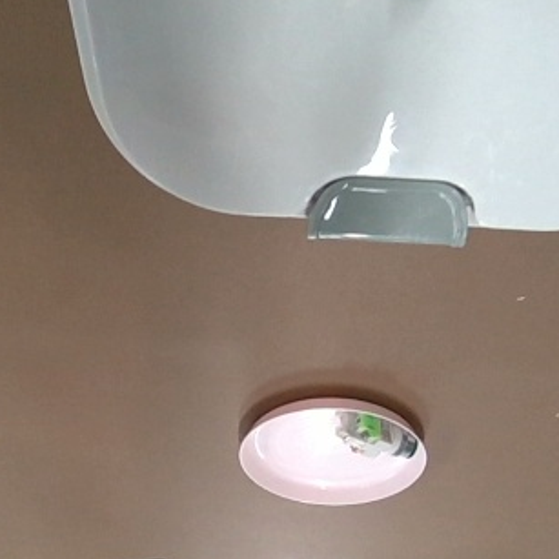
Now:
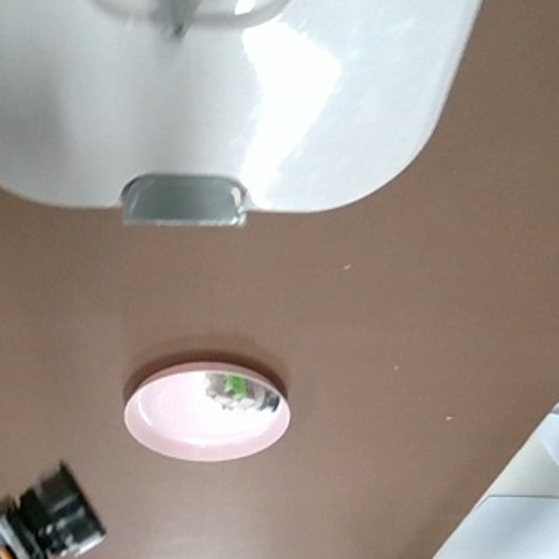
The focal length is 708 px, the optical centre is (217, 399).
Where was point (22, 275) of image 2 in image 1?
[145, 294]
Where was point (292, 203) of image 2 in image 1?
[529, 219]
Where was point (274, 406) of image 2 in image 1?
[410, 452]
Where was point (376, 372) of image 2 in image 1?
[533, 419]
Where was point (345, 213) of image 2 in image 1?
[530, 236]
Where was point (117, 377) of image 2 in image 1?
[235, 409]
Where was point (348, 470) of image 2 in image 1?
[480, 524]
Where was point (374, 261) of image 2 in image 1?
[555, 292]
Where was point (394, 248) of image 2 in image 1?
out of view
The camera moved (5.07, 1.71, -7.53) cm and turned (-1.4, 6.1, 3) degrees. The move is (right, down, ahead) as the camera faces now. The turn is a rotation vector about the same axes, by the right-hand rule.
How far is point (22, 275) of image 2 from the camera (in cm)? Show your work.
Match in image 1: (145, 294)
Lens distortion: small
Without the rotation = (145, 294) rotated by (1.4, -6.1, -3) degrees = (61, 280)
Shift in x = 61 − 22 = 39 px
Pixels from centre = 61 − 217 = -156 px
Depth = (focal length × move right − pixels from centre × move ahead) / shift = (708 × 5.07 − (-156) × (-7.53)) / 39 = (3589.56 − 1174.68) / 39 = 2414.88 / 39 = 61.9 cm
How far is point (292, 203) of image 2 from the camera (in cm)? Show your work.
Match in image 1: (529, 219)
Lens distortion: small
Without the rotation = (529, 219) rotated by (1.4, -6.1, -3) degrees = (435, 194)
Shift in x = 435 − 292 = 143 px
Pixels from centre = 435 − 217 = 218 px
Depth = (focal length × move right − pixels from centre × move ahead) / shift = (708 × 5.07 − 218 × (-7.53)) / 143 = (3589.56 − (-1641.54)) / 143 = 5231.1 / 143 = 36.6 cm
